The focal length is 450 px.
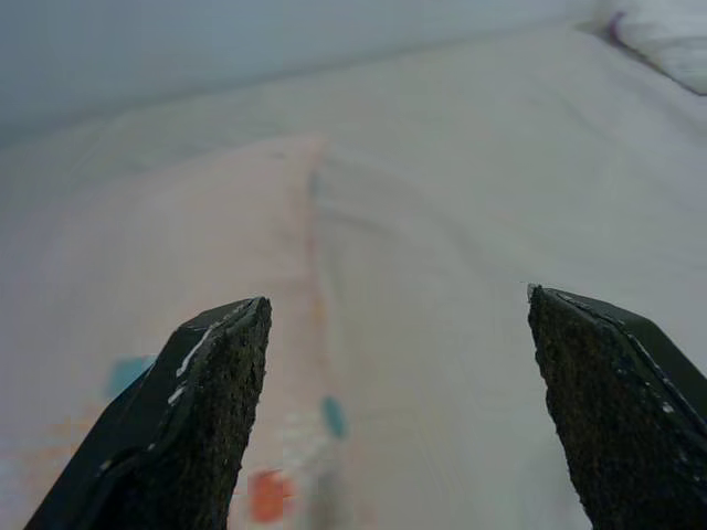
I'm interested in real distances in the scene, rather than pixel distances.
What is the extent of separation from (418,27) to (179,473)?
93.8 cm

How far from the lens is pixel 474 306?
453 mm

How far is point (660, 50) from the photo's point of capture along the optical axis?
71.7cm

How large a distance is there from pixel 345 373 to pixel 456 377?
10.1 cm

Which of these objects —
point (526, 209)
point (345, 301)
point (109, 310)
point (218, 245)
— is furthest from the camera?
point (526, 209)

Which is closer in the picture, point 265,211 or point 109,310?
point 109,310

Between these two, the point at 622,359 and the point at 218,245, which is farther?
the point at 218,245

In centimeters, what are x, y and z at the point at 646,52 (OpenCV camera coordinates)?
(47.7, -35.8, 73.5)

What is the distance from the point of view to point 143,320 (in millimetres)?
282

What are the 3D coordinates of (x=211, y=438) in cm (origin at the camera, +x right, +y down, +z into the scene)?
(-2.3, 2.7, 7.2)

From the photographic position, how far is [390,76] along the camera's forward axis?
815 mm

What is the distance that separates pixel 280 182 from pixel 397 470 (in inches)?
10.60

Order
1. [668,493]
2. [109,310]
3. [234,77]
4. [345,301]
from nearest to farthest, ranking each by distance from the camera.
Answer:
[668,493], [109,310], [345,301], [234,77]

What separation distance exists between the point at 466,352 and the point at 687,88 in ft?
1.94

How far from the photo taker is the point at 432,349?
0.42 metres

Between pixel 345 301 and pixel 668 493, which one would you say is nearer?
pixel 668 493

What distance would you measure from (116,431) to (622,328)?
0.259ft

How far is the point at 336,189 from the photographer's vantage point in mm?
588

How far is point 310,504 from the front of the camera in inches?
9.13

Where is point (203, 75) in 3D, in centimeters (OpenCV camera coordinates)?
(-29.1, -36.4, 84.2)

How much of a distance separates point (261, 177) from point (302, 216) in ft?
0.17

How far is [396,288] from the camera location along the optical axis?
474mm

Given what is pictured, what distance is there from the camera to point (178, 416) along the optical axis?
63 millimetres
